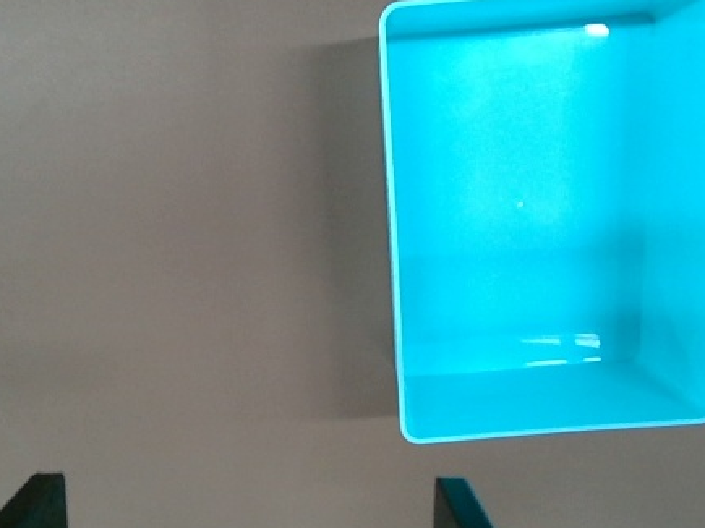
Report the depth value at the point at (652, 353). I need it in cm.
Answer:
56.8 cm
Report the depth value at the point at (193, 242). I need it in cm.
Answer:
54.2 cm
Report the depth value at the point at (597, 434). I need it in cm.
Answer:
60.8 cm
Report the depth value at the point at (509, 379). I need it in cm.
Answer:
56.7 cm
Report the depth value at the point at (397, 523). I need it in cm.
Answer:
62.0 cm
